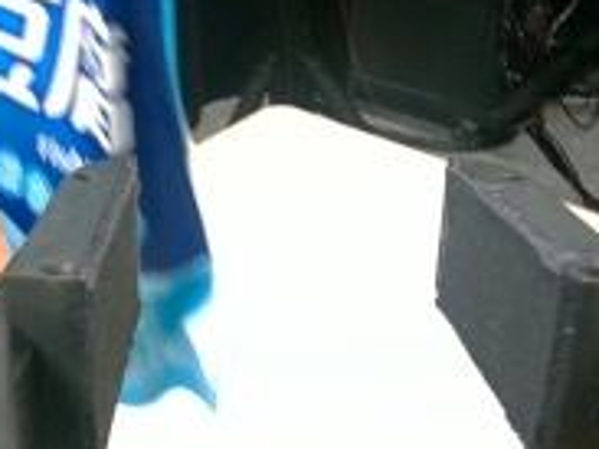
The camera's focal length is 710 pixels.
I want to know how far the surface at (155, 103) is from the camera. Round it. 18 cm.
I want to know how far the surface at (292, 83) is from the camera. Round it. 158 cm.
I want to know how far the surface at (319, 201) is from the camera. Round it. 54 cm.
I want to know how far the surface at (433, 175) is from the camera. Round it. 56 cm.
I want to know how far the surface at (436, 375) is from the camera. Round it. 39 cm.
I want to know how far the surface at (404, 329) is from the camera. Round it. 42 cm.
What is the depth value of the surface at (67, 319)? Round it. 7 cm.
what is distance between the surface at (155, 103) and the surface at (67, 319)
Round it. 12 cm.
